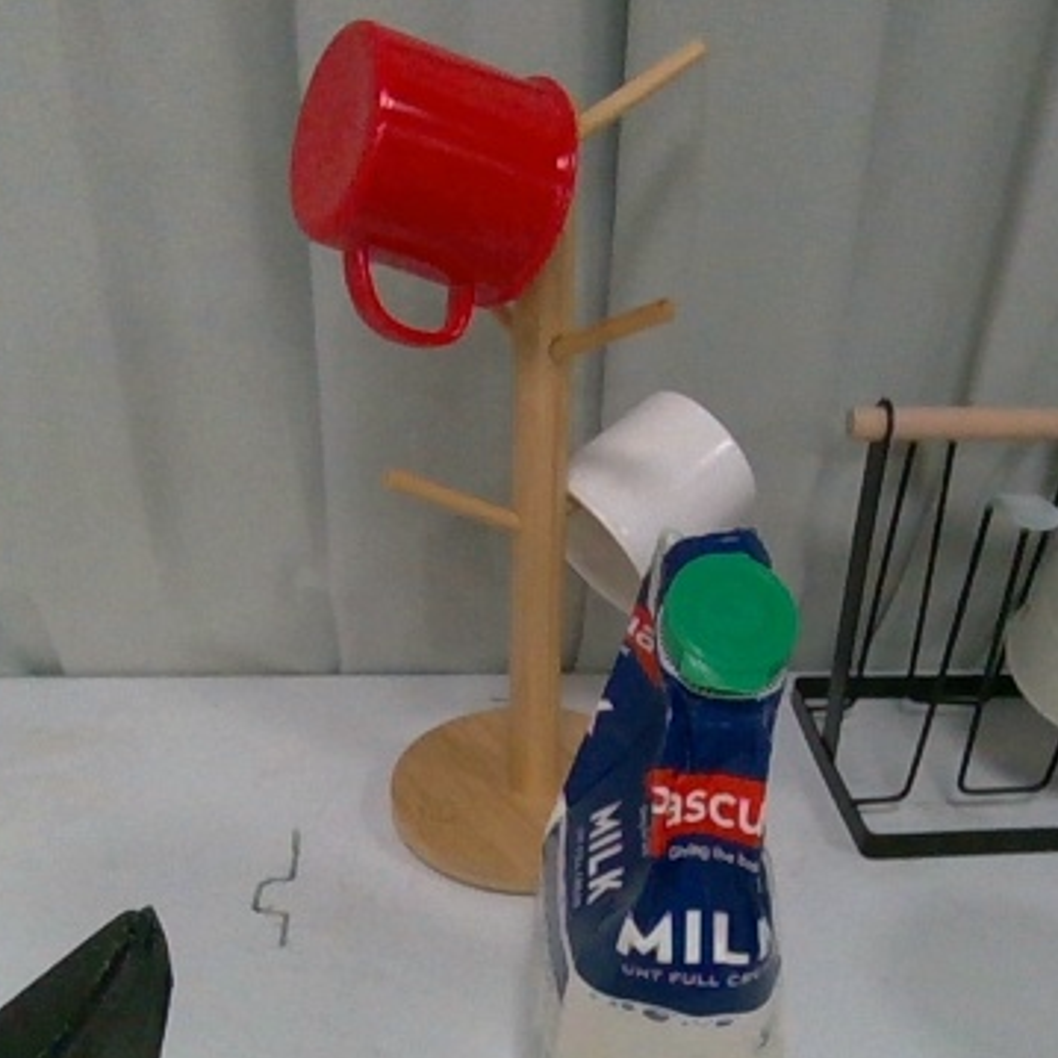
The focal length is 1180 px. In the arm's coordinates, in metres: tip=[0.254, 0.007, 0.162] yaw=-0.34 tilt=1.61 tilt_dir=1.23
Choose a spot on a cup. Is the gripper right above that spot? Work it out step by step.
Cup: at (434, 157)
Spot straight below the gripper: below the picture
Offset right in the picture ≈ -0.035 m
Offset up in the picture ≈ 0.297 m
Picture right, in the arm's axes = (cos(yaw), sin(yaw)) = (cos(-0.34), sin(-0.34)) = (0.943, -0.333)
Picture up, in the arm's axes = (-sin(yaw), cos(yaw)) = (0.333, 0.943)
Move = offset right × picture right + offset up × picture up = -0.035 × (0.943, -0.333) + 0.297 × (0.333, 0.943) = (0.066, 0.292) m
Goal = tip + move = (0.254, 0.007) + (0.066, 0.292) = (0.320, 0.299) m
Length of the move = √(0.066² + 0.292²) = 0.299 m
Lined up (within 0.02 m)? 0.299 ≥ 0.02, so no
